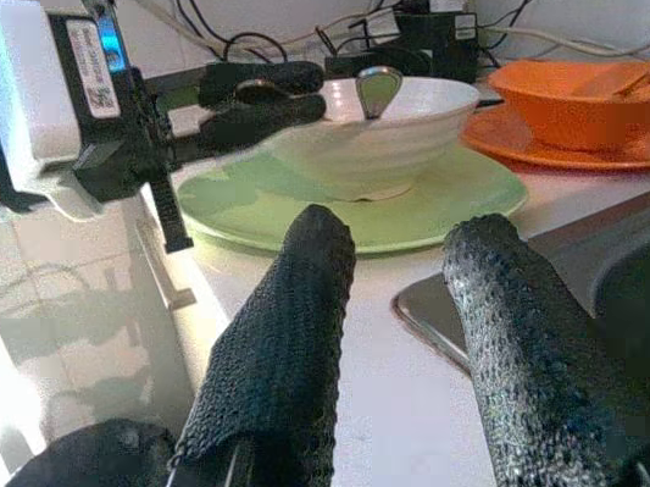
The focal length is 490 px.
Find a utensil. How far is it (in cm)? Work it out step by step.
Pixel: (378, 84)
Edge pixels: (357, 92), (398, 92)
Span in pixels = 398 - 357 = 41 px
Real span: about 2.1 cm
Depth = focal length * real span / span in pixels = 490 * 2.1 / 41 = 25.1 cm
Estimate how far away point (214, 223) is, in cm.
29.9
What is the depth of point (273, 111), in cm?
22.8
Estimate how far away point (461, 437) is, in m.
0.156
